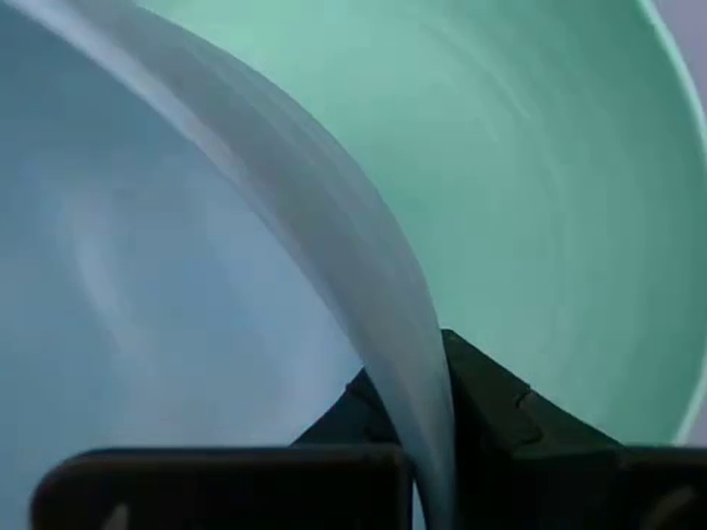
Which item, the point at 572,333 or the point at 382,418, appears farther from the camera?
the point at 572,333

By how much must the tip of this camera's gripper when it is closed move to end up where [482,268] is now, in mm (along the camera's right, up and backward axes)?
(24, 18, -34)

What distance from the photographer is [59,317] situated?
134mm

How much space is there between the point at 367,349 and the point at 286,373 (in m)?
0.08

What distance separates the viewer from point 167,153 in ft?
0.39

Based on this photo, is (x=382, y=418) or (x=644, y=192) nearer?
(x=382, y=418)

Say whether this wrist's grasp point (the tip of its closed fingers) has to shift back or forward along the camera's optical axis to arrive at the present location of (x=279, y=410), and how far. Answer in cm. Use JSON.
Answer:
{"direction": "forward", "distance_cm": 2.6}

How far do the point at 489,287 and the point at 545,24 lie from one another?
0.07 meters

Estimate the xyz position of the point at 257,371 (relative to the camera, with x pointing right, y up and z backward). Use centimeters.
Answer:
(-2.7, -3.0, -13.5)

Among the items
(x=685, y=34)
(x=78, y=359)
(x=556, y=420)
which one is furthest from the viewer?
(x=78, y=359)

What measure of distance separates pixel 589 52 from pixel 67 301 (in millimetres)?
154

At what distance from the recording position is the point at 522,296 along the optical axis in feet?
0.46

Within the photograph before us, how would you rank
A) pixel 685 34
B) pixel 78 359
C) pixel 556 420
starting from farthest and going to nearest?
1. pixel 78 359
2. pixel 685 34
3. pixel 556 420

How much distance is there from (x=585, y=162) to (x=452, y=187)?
0.04 metres

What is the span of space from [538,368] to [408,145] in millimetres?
79

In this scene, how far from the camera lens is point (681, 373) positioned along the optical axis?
0.13 m

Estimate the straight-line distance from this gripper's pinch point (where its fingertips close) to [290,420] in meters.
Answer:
0.05

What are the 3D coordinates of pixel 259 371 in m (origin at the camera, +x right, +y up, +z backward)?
(-0.026, -0.030, -0.135)

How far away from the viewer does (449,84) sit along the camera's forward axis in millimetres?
133

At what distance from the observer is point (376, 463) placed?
0.113 feet

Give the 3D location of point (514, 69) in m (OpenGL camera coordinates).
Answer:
(0.044, 0.053, -0.127)

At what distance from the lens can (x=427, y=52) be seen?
0.13 metres

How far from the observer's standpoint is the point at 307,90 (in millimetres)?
146

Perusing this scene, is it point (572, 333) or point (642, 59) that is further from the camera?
point (572, 333)

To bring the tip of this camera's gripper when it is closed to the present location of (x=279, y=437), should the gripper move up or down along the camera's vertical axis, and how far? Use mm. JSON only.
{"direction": "down", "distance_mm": 29}

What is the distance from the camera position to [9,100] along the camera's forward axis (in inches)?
4.26

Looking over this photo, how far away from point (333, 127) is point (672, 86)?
9.1cm
